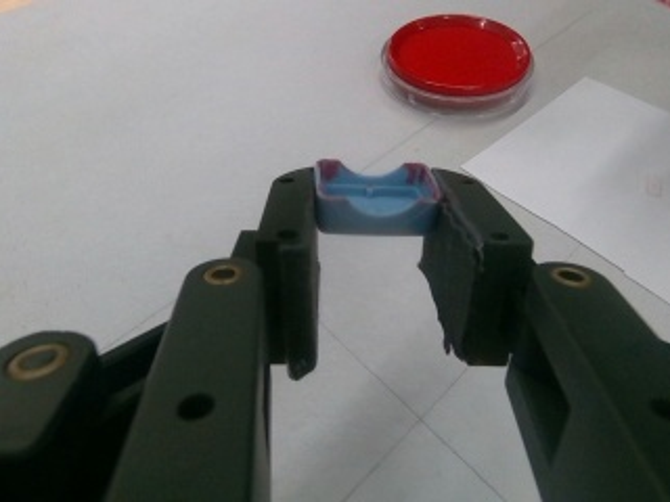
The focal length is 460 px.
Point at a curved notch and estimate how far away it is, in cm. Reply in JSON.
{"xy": [375, 197], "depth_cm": 8.5}
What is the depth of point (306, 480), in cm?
13.2
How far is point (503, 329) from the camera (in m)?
0.07
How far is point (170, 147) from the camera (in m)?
0.22
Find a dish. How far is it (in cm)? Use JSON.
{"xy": [459, 57], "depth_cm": 24.2}
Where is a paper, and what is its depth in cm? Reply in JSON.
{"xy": [652, 197], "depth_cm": 19.4}
